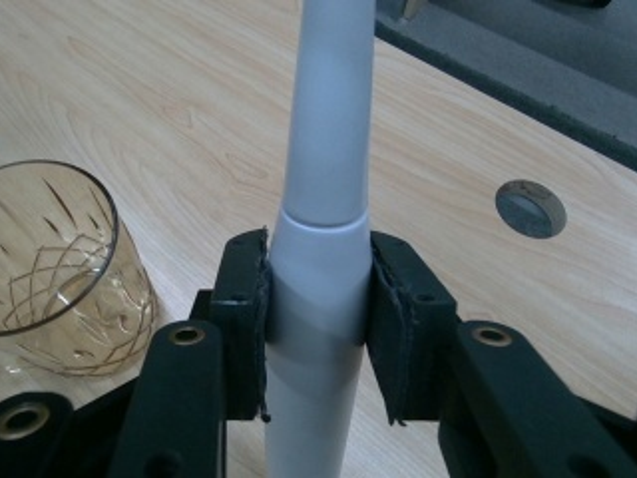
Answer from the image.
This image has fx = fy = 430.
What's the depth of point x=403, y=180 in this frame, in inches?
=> 13
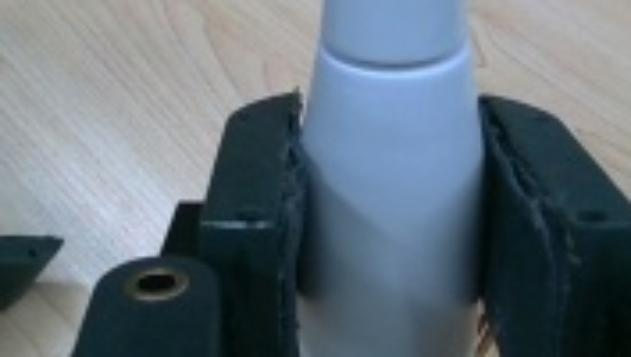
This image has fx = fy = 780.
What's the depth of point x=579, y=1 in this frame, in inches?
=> 11
